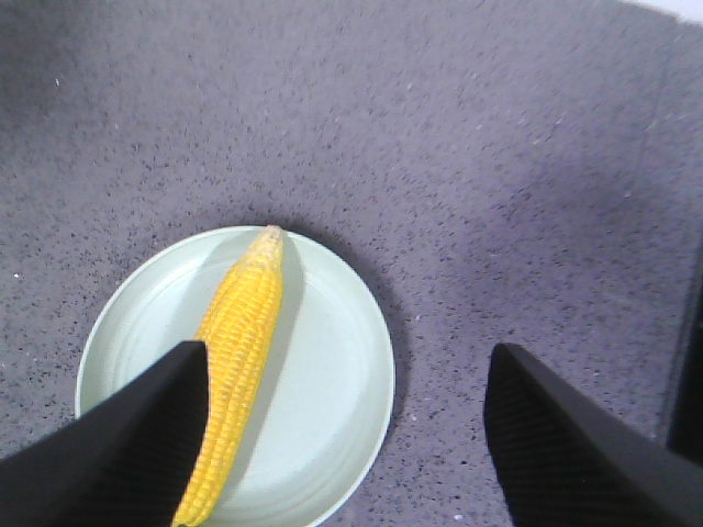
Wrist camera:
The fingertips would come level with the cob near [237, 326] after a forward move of 18.4 cm.
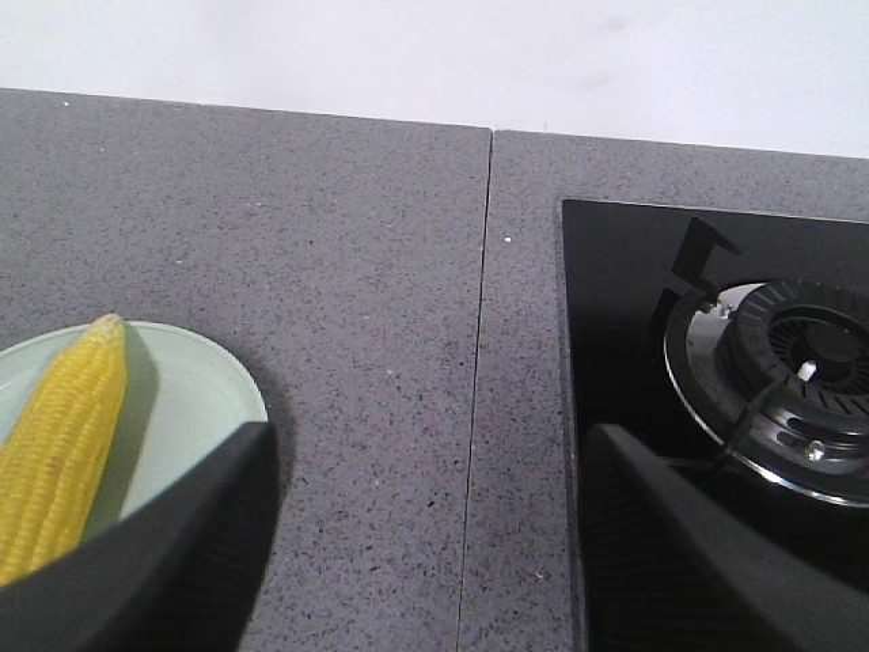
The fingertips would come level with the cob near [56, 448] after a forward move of 17.7 cm.
